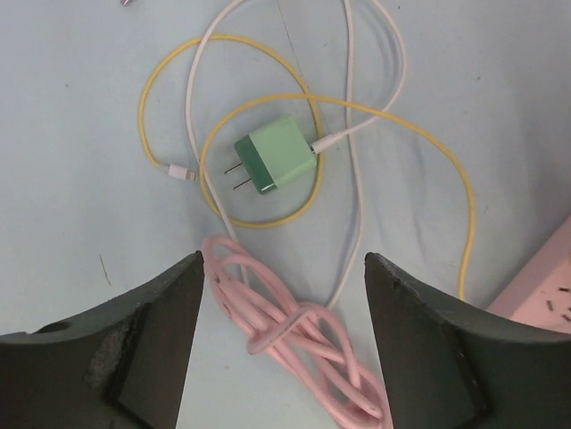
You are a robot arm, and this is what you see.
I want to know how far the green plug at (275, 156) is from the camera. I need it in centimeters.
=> 23.5 cm
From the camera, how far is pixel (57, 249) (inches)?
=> 10.9 in
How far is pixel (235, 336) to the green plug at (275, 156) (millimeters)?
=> 143 mm
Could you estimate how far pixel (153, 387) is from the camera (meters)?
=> 0.092 m
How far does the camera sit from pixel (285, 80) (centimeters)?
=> 25.6 cm
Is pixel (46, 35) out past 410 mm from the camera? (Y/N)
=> N
